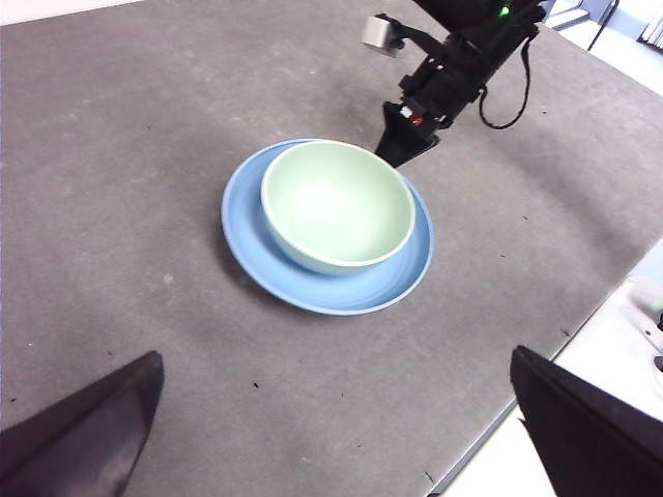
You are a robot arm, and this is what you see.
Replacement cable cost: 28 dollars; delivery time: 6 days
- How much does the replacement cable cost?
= The replacement cable costs 28 dollars.
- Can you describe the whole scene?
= A pale green bowl sits on a round blue plate on a dark grey tabletop. A black mechanical device with a cable reaches in from the top right, and dark gripper fingers show at the lower left and right edges. A white area is visible beyond the table on the right.
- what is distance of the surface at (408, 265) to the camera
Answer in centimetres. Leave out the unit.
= 47.0
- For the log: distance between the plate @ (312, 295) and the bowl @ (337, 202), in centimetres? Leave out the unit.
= 11.5
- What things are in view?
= A pale green bowl, a blue plate, a grey table, a black mechanical device with a cable, and dark gripper fingers at the edges.
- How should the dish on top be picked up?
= Grip it gently by the rim and lift it straight up so that what is under it stays put.
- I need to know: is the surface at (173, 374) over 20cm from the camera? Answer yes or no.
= yes
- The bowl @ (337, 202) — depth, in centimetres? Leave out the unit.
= 50.2
